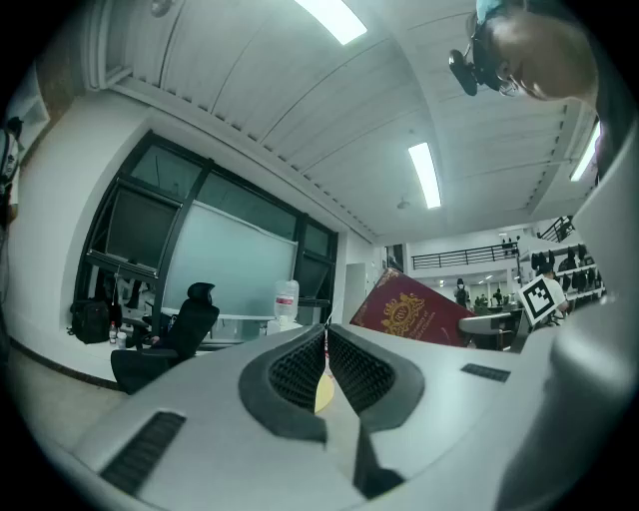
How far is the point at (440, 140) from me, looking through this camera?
~115.5 cm
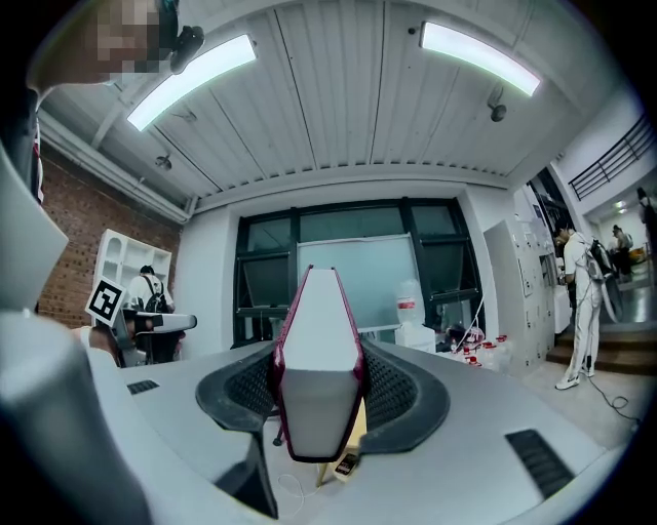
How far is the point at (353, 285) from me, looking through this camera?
~195.7 cm
